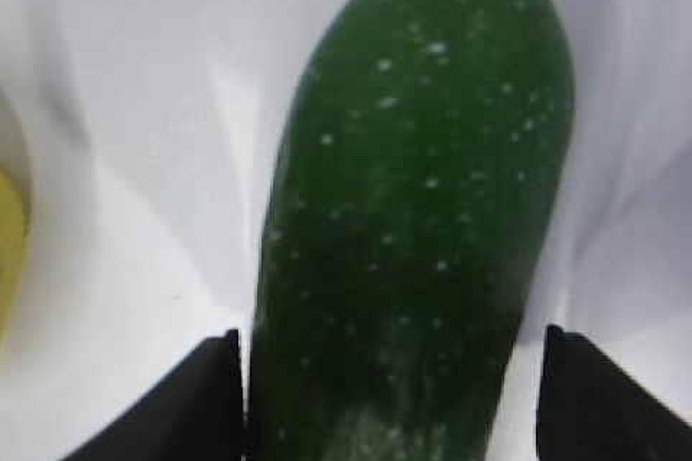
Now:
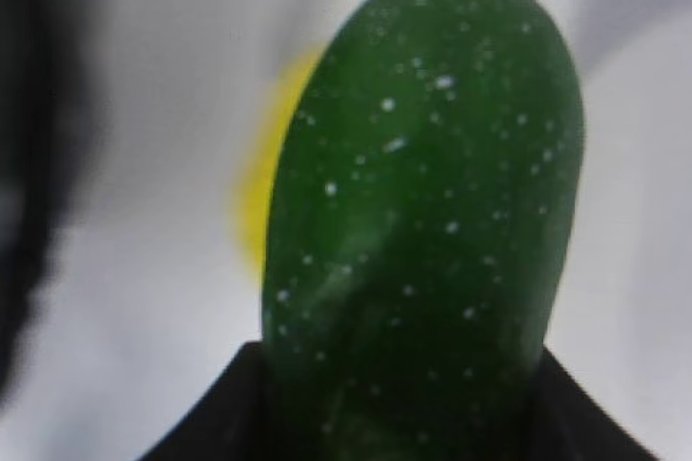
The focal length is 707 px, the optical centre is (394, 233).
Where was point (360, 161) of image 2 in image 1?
moved
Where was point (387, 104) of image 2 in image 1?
moved
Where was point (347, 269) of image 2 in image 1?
moved
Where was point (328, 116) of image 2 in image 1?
moved
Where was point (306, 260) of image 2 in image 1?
moved
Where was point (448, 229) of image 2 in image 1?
moved
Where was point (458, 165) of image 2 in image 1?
moved
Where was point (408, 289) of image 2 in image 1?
moved
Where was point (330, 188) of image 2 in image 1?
moved
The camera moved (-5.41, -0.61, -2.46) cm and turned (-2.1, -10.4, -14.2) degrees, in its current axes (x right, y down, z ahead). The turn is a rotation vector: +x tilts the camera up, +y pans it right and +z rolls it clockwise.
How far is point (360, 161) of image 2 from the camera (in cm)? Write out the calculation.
Same point in image 1: it moved, so can't triangulate
Depth by eye: about 8.2 cm
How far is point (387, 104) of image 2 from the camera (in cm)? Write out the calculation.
Same point in image 1: it moved, so can't triangulate
Depth by eye: about 8.1 cm
